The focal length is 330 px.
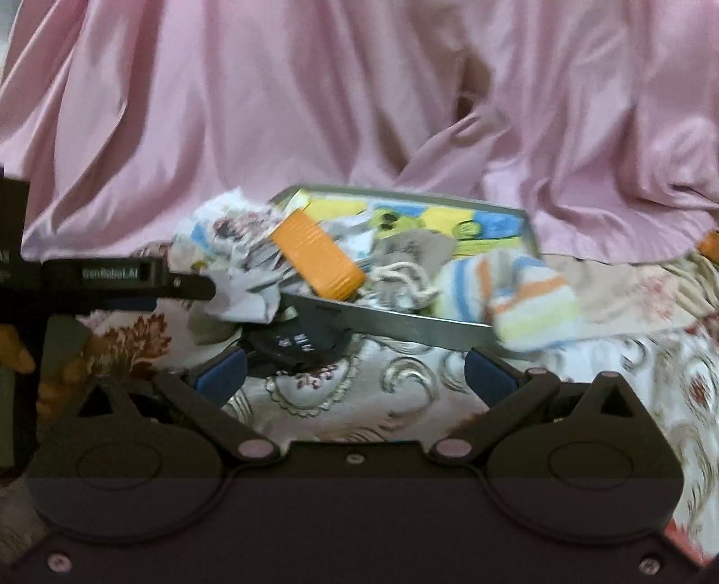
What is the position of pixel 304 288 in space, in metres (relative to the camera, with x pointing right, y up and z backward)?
(-0.054, -0.006, -0.288)

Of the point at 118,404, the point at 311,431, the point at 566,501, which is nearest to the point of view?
the point at 566,501

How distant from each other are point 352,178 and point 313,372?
38.5 centimetres

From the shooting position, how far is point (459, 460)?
0.054 m

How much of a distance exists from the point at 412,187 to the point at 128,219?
43.8cm

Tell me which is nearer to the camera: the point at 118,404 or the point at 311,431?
the point at 118,404

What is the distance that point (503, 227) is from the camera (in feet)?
1.426

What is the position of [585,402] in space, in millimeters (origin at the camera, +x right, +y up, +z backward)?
(54, -30, -67)

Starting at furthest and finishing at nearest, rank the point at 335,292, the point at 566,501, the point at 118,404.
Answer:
the point at 335,292 → the point at 118,404 → the point at 566,501

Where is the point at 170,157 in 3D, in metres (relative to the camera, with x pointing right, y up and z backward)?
(-0.307, 0.194, -0.441)

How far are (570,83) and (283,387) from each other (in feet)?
1.717

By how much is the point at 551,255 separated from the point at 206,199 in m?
0.511

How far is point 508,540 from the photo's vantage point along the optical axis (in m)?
0.035

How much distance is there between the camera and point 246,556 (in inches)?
1.30

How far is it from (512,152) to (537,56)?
167 millimetres

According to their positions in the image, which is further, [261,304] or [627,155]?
[627,155]

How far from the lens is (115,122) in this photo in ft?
1.221

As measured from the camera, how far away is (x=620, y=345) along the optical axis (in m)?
0.263

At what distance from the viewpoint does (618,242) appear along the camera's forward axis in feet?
1.218

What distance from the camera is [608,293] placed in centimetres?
34.2

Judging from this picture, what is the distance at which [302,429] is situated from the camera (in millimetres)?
207

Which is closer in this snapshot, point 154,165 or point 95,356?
point 95,356

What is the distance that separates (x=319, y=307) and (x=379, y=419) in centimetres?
10.3
